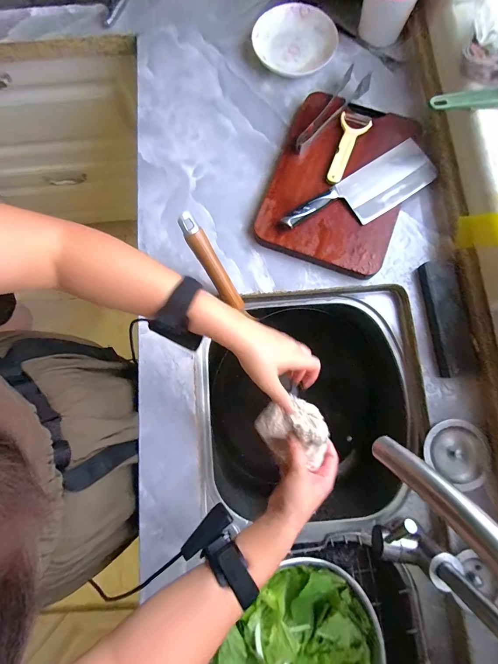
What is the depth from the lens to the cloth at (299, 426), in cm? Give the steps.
Edges: (271, 402), (316, 470)
True span across the view ≈ 11.7 cm
Span in the image = √((316 − 271)² + (470 − 402)²) = 82 px
Focal length ≈ 310 px
Depth = focal length × true span ÷ span in the image = 310 × 11.7 ÷ 82 = 44.2 cm
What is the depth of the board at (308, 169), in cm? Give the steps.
Edges: (392, 113), (339, 272)
True span across the view ≈ 31.7 cm
Span in the image = √((392 − 339)² + (272 − 113)²) = 168 px
Depth = focal length × true span ÷ span in the image = 310 × 31.7 ÷ 168 = 58.5 cm
